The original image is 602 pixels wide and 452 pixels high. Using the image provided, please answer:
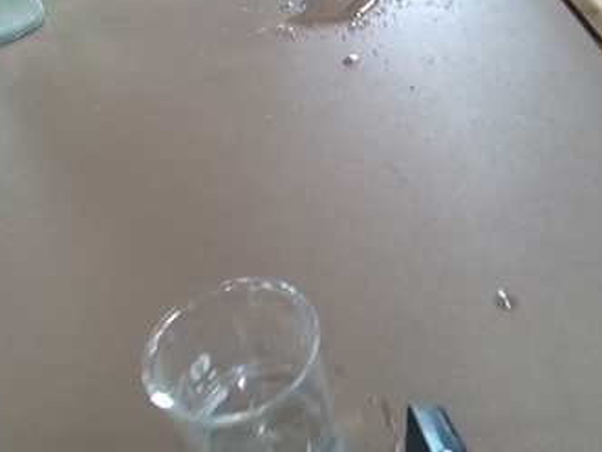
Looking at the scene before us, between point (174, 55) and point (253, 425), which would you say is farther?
point (174, 55)

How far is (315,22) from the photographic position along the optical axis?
49.7 cm

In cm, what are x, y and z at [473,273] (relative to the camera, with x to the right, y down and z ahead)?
(6.6, 1.8, 28.1)

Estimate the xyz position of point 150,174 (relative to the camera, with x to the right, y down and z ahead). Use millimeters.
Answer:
(-81, -28, 378)

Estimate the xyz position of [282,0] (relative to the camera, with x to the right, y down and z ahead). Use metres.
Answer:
(-0.014, -0.177, 0.544)

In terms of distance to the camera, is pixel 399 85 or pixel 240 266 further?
pixel 399 85

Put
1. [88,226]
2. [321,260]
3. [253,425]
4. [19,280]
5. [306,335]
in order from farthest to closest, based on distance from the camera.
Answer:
[88,226] → [19,280] → [321,260] → [306,335] → [253,425]

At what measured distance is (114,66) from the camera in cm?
50.2

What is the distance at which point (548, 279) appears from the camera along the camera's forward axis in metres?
0.27

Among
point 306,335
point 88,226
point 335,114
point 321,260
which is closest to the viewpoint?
point 306,335

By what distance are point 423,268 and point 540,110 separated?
126 mm

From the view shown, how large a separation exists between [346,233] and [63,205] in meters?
0.16

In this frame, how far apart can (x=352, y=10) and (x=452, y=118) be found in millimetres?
170

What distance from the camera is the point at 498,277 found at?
27.7cm

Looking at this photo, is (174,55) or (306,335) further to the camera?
(174,55)

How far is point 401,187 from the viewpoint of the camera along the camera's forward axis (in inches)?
13.05

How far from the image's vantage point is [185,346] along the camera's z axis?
21.6 centimetres

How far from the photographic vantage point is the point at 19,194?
38.5 centimetres

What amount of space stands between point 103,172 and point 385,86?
168 mm

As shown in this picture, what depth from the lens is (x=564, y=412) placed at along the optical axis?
0.752 ft

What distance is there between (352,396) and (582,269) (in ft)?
0.33

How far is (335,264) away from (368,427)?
0.261 feet

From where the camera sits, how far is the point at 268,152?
374mm
